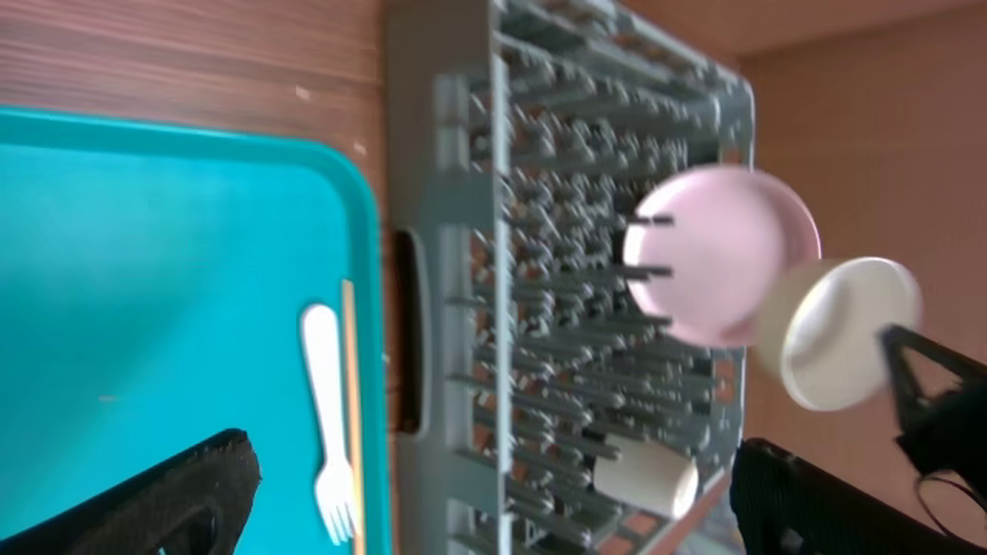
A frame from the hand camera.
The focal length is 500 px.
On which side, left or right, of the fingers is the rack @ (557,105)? To line up with the rack, the gripper must shift right.
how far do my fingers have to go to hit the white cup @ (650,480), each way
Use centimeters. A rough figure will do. My fingers reach the white cup @ (650,480) once I move 15cm to the right, 32cm down and 28cm forward.
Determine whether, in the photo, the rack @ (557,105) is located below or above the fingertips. The rack @ (557,105) appears above the fingertips in the photo.
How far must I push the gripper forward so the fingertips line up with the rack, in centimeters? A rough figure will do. In the pointing direction, the distance still to close between the jaws and the rack is 39cm.
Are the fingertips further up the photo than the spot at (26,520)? Yes.
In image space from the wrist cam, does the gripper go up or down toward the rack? To face the rack head-on, the arm should shift in its camera frame up.
